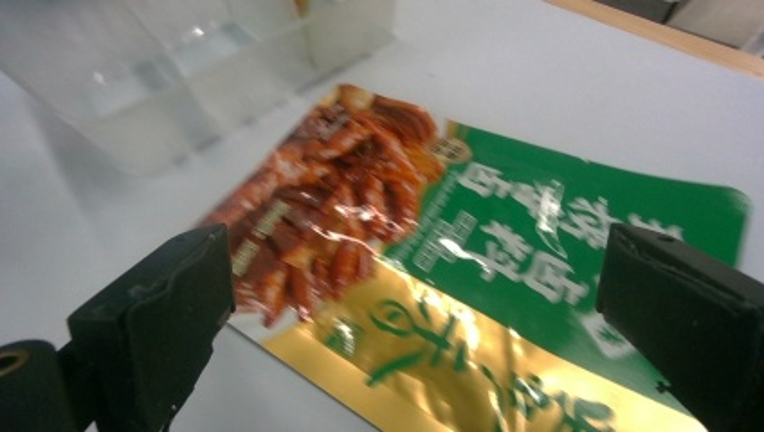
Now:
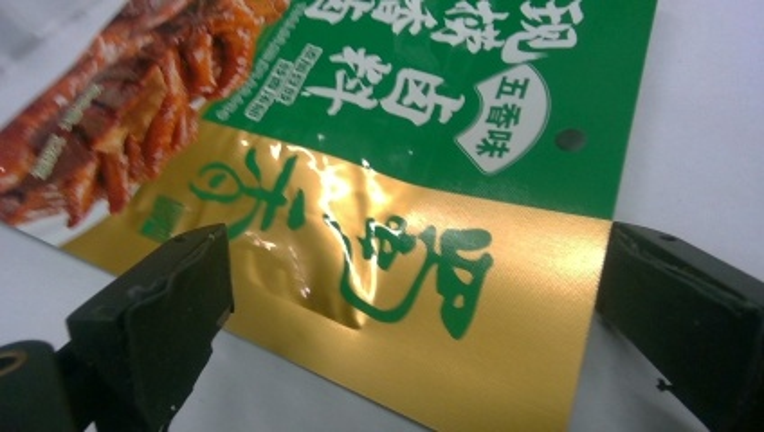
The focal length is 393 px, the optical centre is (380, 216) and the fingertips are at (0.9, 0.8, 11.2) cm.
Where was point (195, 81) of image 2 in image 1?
[370, 222]
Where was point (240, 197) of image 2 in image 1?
[413, 334]
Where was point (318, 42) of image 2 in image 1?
[470, 211]
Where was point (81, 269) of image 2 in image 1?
[271, 363]
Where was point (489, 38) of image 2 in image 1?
[605, 238]
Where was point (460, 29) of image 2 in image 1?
[583, 225]
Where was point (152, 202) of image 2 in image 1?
[336, 320]
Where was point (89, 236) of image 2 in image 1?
[282, 338]
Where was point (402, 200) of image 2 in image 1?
[541, 365]
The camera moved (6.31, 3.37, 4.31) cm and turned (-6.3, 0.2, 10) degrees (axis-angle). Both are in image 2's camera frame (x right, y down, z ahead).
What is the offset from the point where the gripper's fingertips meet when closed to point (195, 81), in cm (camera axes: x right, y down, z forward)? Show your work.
Match in image 1: (370, 222)
Lens distortion: small
Corrected for the turn = (370, 222) rotated by (6.3, -0.2, -10) degrees = (366, 181)
Parallax in x = 366 − 195 = 171 px
Pixels from centre = 366 − 380 = -14 px
Depth = (focal length × move right − pixels from centre × move ahead) / parallax = (393 × 6.31 − (-14) × 4.31) / 171 = (2479.83 − (-60.34)) / 171 = 2540.17 / 171 = 14.9 cm
Right of the camera = (x − centre x) × depth / focal length = (195 − 380) × 14.9 / 393 = -7.0 cm
Down from the camera = (y − centre y) × depth / focal length = (81 − 216) × 14.9 / 393 = -5.1 cm
Offset = (right, down, depth) − fingertips = (-7.0, -5.1, 14.9) − (0.9, 0.8, 11.2) = (-7.9, -5.9, 3.7) cm
Between the fingers? no
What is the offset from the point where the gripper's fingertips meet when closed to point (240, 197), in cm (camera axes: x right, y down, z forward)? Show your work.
Match in image 1: (413, 334)
Lens distortion: small
Corrected for the turn = (413, 334) rotated by (6.3, -0.2, -10) degrees = (427, 281)
Parallax in x = 427 − 240 = 187 px
Pixels from centre = 427 − 380 = 47 px
Depth = (focal length × move right − pixels from centre × move ahead) / parallax = (393 × 6.31 − 47 × 4.31) / 187 = (2479.83 − 202.57) / 187 = 2277.26 / 187 = 12.2 cm
Right of the camera = (x − centre x) × depth / focal length = (240 − 380) × 12.2 / 393 = -4.3 cm
Down from the camera = (y − centre y) × depth / focal length = (197 − 216) × 12.2 / 393 = -0.6 cm
Offset = (right, down, depth) − fingertips = (-4.3, -0.6, 12.2) − (0.9, 0.8, 11.2) = (-5.2, -1.4, 1.0) cm
Between the fingers? no
